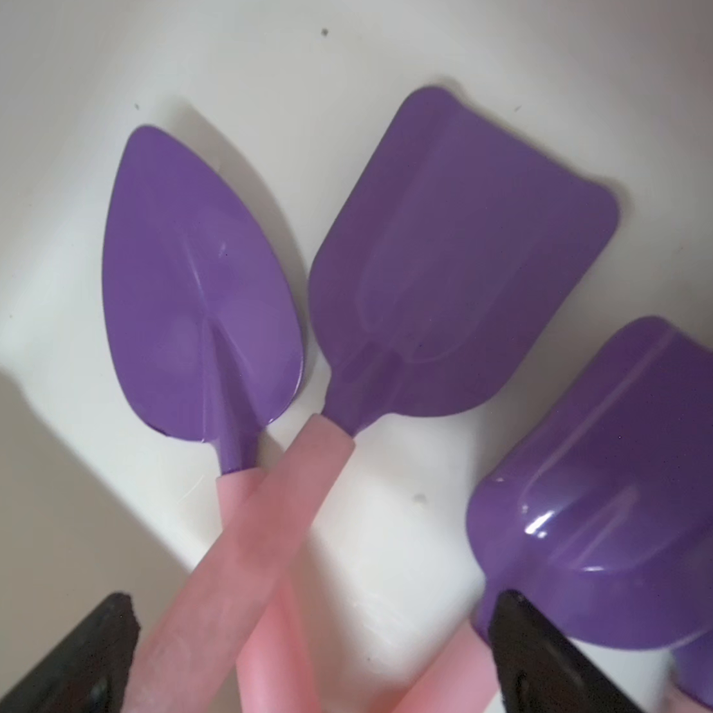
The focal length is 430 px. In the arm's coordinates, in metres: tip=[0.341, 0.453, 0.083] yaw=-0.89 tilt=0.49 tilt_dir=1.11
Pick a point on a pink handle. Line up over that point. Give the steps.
Pink handle: at (189, 652)
Spot straight below the gripper: (365, 522)
Error right in the picture ~ -0.041 m
Error up in the picture ~ -0.020 m
Picture right, in the arm's axes = (cos(yaw), sin(yaw)) = (cos(-0.89), sin(-0.89)) = (0.629, -0.777)
Picture up, in the arm's axes = (-sin(yaw), cos(yaw)) = (0.777, 0.629)
Move = error right * picture right + error up * picture up = -0.041 * (0.629, -0.777) + (-0.020) * (0.777, 0.629) = (-0.041, 0.019) m
New position = tip + move = (0.341, 0.453) + (-0.041, 0.019) = (0.300, 0.472) m
Distance to move = sqrt((-0.041)**2 + 0.019**2) = 0.045 m
Lined up already (within 0.02 m)? 0.045 >= 0.02, so no
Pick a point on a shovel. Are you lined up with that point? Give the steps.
Shovel: at (468, 234)
Spot straight below the gripper: (365, 522)
Error right in the picture ~ 0.032 m
Error up in the picture ~ 0.091 m
Picture right, in the arm's axes = (cos(yaw), sin(yaw)) = (cos(-0.89), sin(-0.89)) = (0.629, -0.777)
Picture up, in the arm's axes = (-sin(yaw), cos(yaw)) = (0.777, 0.629)
Move = error right * picture right + error up * picture up = 0.032 * (0.629, -0.777) + 0.091 * (0.777, 0.629) = (0.091, 0.032) m
New position = tip + move = (0.341, 0.453) + (0.091, 0.032) = (0.432, 0.485) m
Distance to move = sqrt(0.091**2 + 0.032**2) = 0.096 m
Lined up (within 0.02 m)? 0.096 >= 0.02, so no
